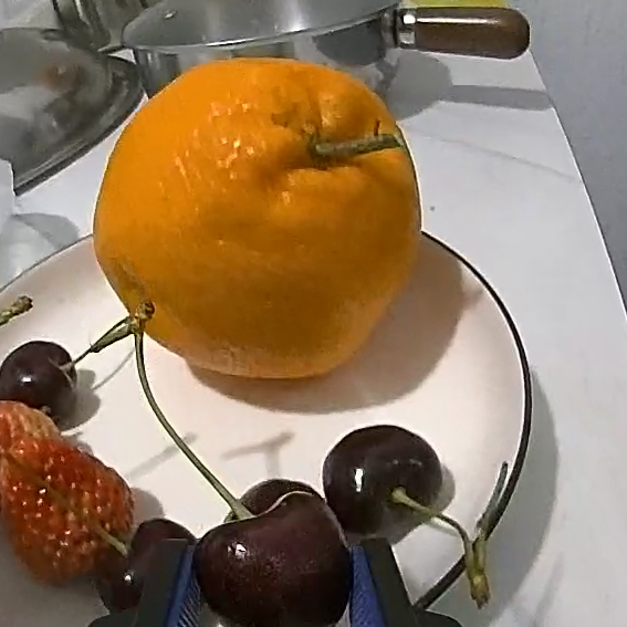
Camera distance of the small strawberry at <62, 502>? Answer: The camera is 15.5 cm from the small strawberry at <62, 502>.
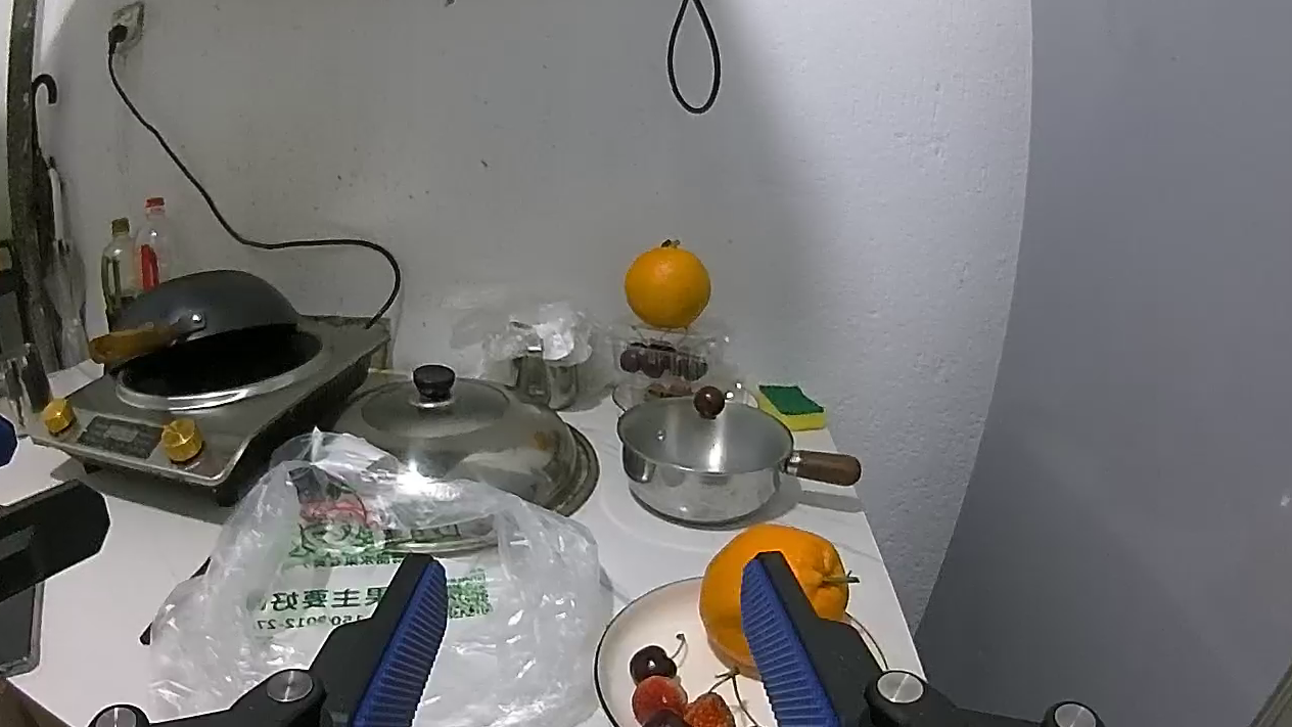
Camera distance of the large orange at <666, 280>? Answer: The camera is 65.6 cm from the large orange at <666, 280>.
